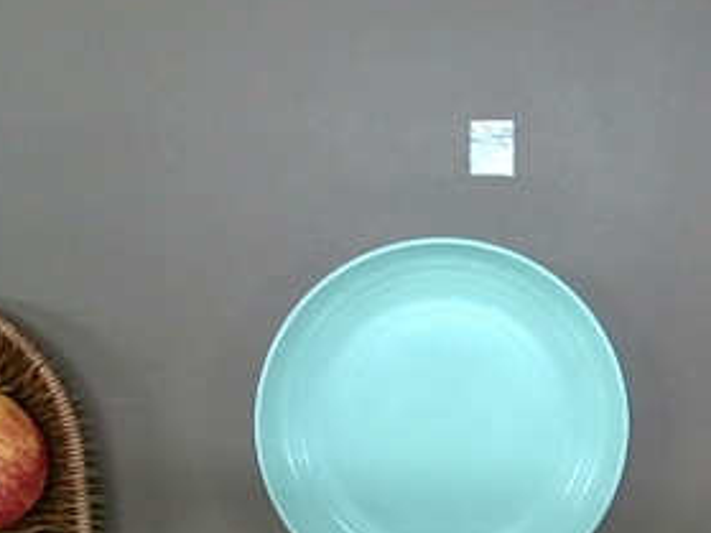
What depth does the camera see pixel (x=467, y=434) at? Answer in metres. 0.534
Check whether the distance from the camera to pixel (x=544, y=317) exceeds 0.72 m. No
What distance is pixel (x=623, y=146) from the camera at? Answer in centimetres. 53.3
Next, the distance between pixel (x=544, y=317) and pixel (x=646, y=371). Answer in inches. 2.6
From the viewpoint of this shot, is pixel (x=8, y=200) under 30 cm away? No
